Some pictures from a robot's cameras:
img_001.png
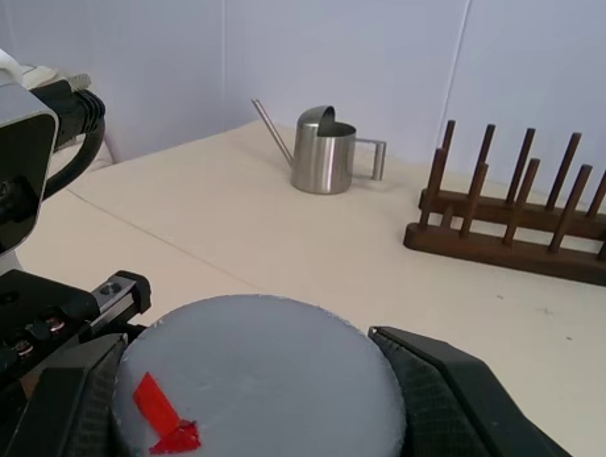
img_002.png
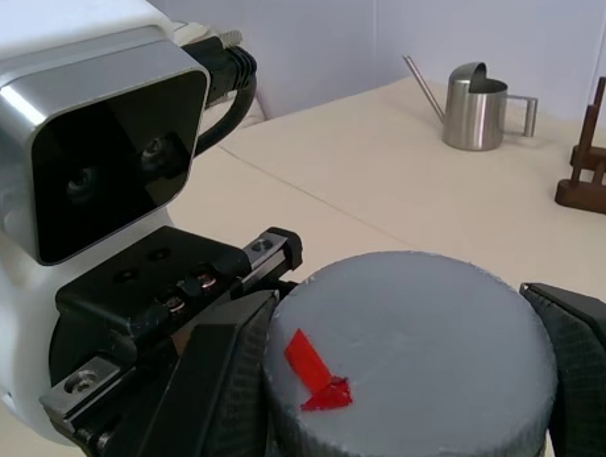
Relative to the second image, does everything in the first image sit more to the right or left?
left
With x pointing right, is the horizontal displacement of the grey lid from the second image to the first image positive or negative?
negative
